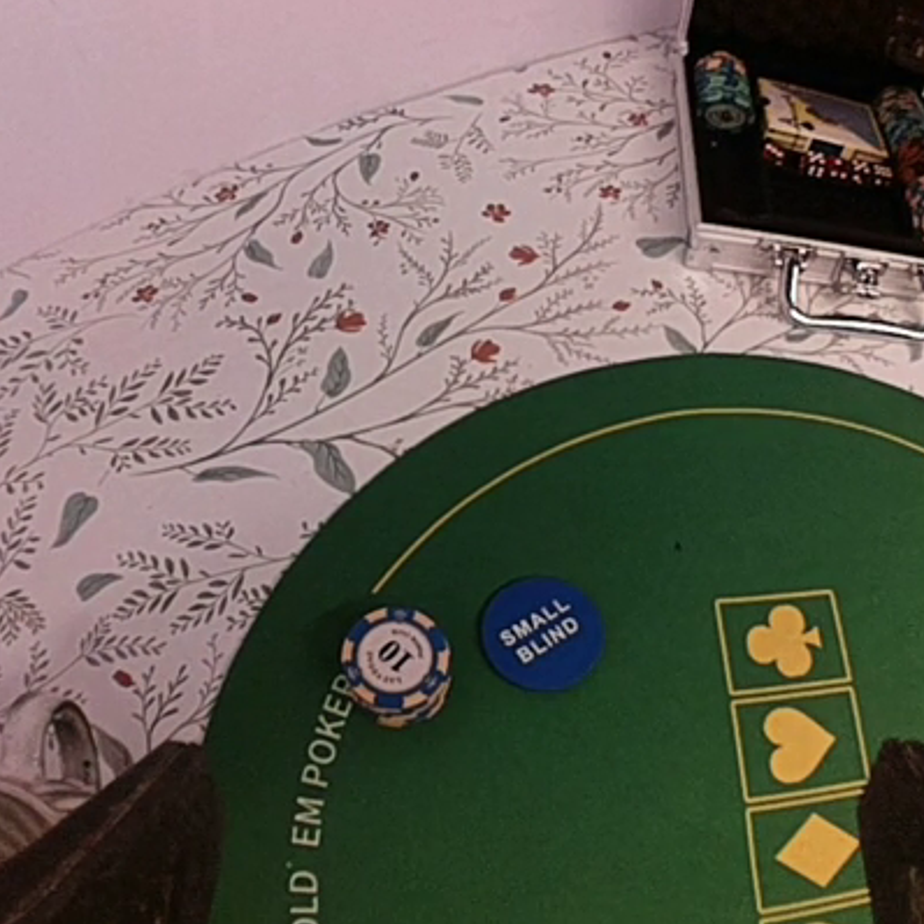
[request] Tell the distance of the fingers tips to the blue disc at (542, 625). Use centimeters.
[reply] 22.0 centimetres
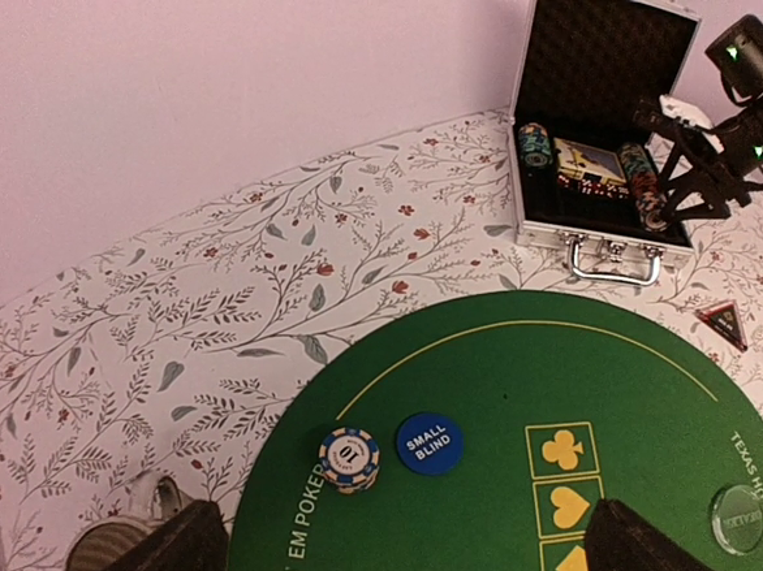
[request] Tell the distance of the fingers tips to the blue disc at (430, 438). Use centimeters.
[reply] 22.6 centimetres
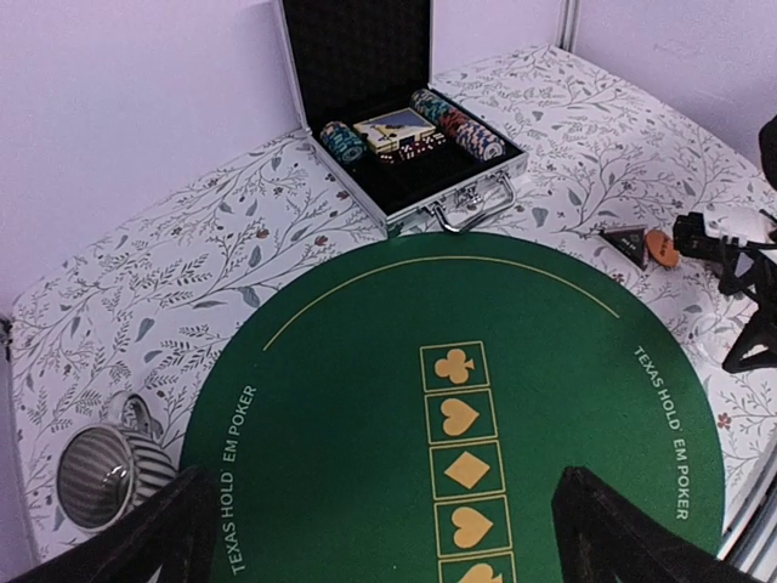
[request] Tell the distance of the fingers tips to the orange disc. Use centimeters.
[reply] 43.2 centimetres
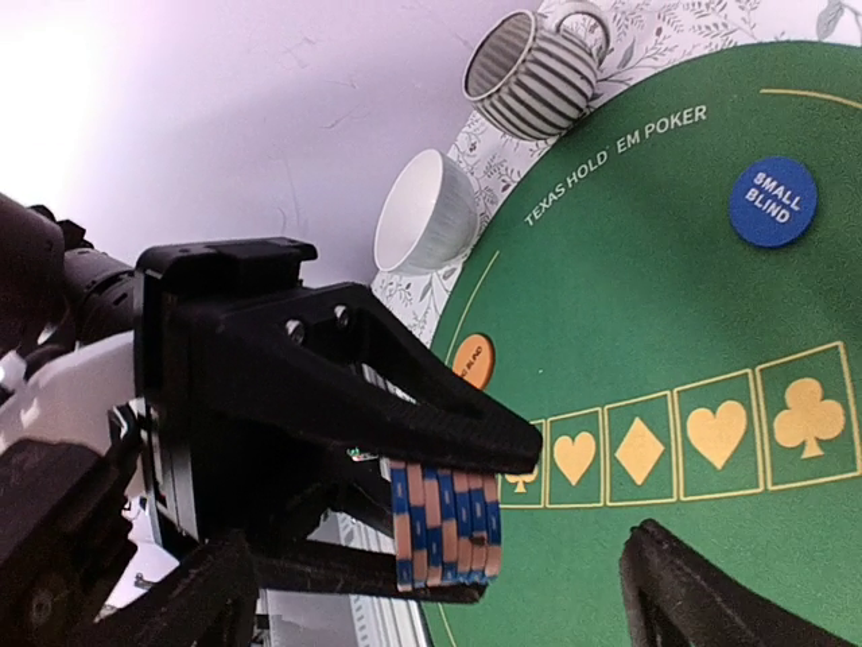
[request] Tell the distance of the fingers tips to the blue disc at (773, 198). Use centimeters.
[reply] 21.2 centimetres
